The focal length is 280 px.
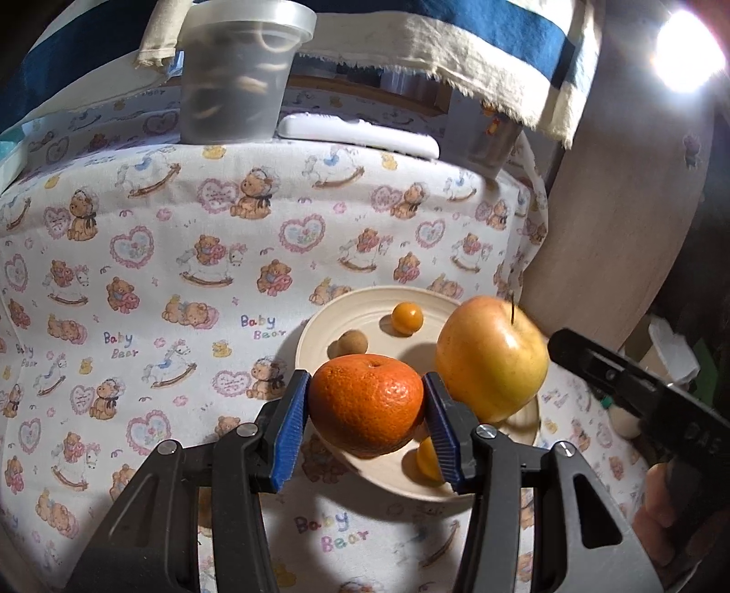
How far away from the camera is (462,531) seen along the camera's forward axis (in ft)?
0.407

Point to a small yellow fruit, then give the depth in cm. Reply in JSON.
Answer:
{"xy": [408, 318], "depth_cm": 24.1}

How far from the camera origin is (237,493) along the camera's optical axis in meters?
0.051

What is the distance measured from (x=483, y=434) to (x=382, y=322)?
0.598 feet

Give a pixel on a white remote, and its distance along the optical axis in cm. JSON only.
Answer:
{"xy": [360, 135], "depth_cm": 19.4}

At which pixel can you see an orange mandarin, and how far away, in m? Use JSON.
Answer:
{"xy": [367, 404], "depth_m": 0.095}

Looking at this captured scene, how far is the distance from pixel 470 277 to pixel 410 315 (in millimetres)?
118

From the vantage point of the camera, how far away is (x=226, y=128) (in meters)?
0.145

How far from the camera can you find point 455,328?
178 mm

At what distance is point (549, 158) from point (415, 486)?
16.30 inches

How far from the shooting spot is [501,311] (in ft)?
0.576

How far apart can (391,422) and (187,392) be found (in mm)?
152

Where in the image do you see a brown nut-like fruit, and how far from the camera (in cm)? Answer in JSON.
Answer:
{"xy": [348, 342], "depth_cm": 20.7}

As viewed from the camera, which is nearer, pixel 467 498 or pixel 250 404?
pixel 467 498

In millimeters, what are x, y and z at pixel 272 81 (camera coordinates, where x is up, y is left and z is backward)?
(152, 62, -138)

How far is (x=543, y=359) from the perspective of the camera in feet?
0.526

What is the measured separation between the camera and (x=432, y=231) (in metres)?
0.273

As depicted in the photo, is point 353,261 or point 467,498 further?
point 353,261

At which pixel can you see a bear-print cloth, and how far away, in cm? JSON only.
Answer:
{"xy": [181, 273], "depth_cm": 17.8}

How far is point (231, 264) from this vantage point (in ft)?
0.641

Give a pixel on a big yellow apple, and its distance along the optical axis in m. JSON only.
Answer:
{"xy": [490, 357], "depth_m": 0.155}

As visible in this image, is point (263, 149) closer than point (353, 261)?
Yes

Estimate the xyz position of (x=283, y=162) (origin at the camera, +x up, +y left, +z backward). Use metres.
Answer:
(0.097, 0.054, -0.168)
